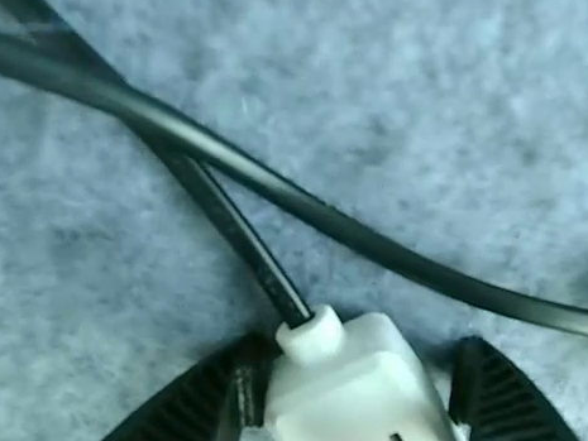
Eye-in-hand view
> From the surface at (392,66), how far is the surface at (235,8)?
About 2.3 cm.
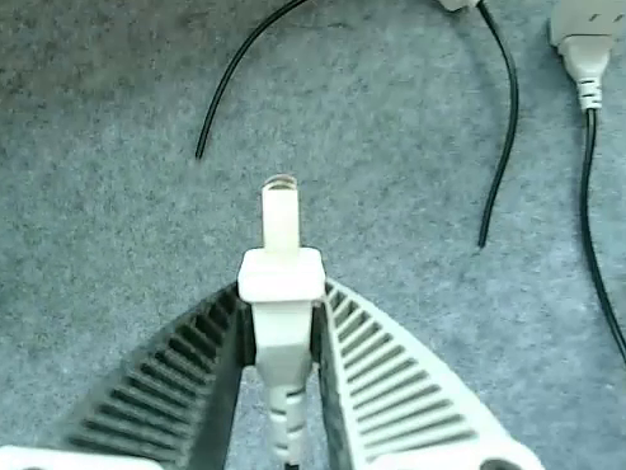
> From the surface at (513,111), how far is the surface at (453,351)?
About 12.2 cm.
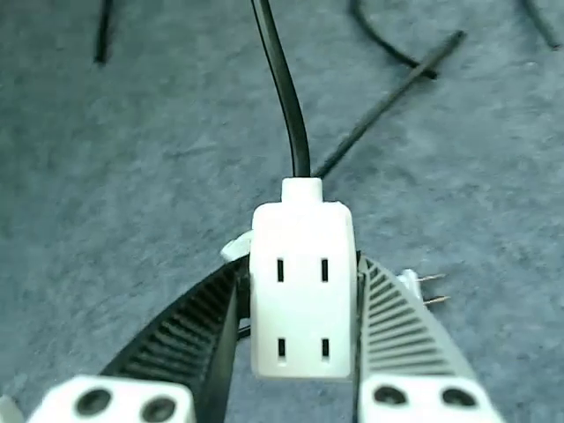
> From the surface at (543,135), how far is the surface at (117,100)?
About 23.3 cm.
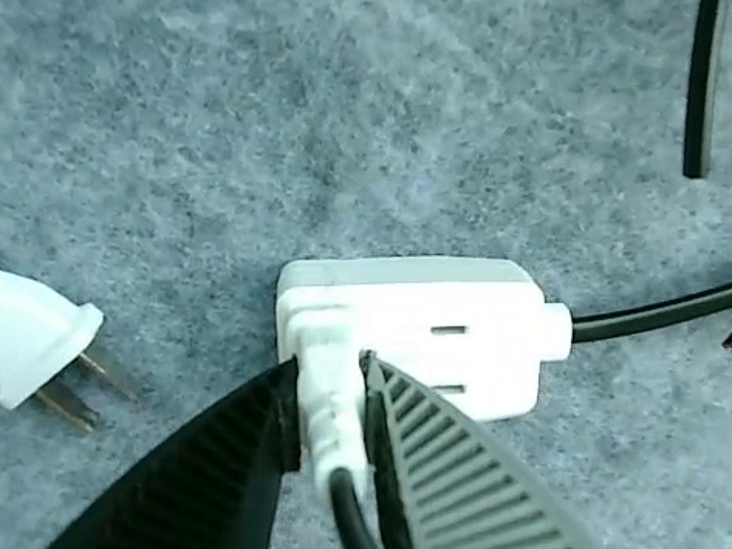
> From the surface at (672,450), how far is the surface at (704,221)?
About 4.4 cm.
